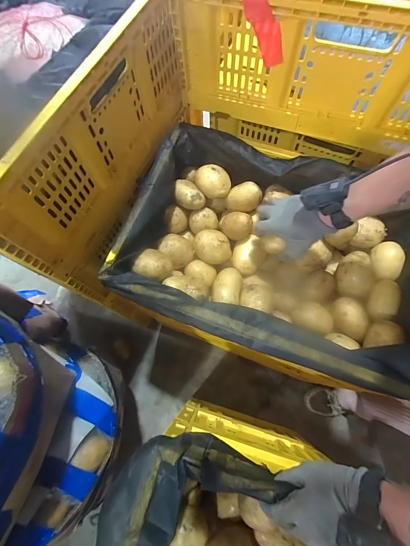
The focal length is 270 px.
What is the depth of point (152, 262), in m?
0.54
